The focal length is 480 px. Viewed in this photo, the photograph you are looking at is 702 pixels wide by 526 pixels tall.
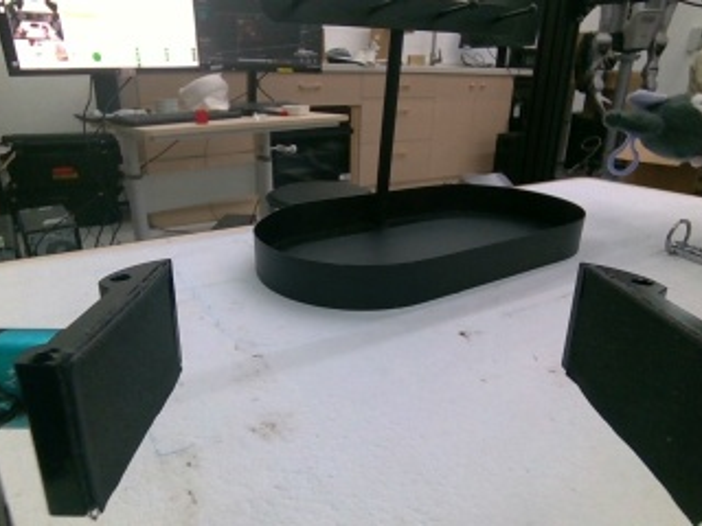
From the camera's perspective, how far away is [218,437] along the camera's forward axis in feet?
0.633

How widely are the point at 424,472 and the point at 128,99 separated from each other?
1796 mm

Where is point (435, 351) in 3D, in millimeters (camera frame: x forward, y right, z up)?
(267, 46, -49)

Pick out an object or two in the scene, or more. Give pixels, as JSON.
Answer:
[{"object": "tray", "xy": [420, 248]}]

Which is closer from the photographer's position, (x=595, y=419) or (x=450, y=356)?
(x=595, y=419)

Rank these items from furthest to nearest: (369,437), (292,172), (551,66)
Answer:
(292,172) → (551,66) → (369,437)

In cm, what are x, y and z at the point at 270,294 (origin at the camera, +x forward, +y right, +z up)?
(33.1, -5.6, -2.2)

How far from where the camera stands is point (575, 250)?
1.337 feet

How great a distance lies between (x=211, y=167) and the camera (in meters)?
1.869

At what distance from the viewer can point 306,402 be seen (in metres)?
0.218

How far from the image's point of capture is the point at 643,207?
23.59 inches

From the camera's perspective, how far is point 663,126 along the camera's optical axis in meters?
0.434

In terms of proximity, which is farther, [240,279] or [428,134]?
[428,134]

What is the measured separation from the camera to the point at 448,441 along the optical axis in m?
0.197

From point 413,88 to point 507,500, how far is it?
8.317 feet

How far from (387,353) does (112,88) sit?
160.4cm

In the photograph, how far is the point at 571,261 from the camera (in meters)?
0.408

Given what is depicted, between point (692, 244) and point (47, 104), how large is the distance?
2.809 m
